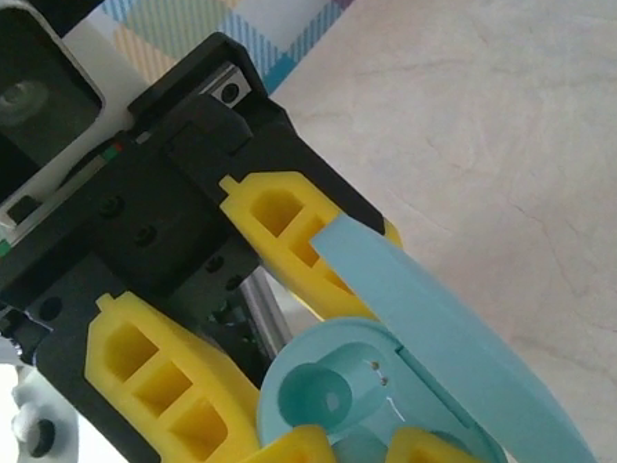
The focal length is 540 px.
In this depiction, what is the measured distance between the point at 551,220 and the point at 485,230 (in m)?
0.051

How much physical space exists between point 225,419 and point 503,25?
455 millimetres

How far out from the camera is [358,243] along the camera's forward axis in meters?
0.099

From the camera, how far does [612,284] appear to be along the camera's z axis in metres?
0.337

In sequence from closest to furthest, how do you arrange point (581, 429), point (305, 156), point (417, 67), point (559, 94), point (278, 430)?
point (278, 430), point (305, 156), point (581, 429), point (559, 94), point (417, 67)

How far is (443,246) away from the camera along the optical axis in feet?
1.419

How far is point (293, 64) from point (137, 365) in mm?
633

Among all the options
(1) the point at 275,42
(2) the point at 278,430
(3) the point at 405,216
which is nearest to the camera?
(2) the point at 278,430

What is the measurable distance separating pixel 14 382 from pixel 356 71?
0.661m

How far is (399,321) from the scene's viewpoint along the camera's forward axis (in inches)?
3.68

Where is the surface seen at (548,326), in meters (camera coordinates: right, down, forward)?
(0.164, 0.065, 0.355)

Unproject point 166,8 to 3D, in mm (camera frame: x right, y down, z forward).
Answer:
(-153, -240, 611)

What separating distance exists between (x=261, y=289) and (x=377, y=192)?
15.8 cm

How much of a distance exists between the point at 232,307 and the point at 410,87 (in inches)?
11.04

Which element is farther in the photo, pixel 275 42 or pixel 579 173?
pixel 275 42

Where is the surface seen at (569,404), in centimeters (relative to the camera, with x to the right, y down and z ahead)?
(16.7, 11.0, 32.9)

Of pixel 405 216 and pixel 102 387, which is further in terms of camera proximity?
pixel 405 216

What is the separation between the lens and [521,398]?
8.3cm

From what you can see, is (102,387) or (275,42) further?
(275,42)

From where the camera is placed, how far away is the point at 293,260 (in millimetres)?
130

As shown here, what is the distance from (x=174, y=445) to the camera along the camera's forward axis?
11.9cm

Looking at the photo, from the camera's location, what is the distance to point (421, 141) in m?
0.485

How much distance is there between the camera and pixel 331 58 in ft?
2.004
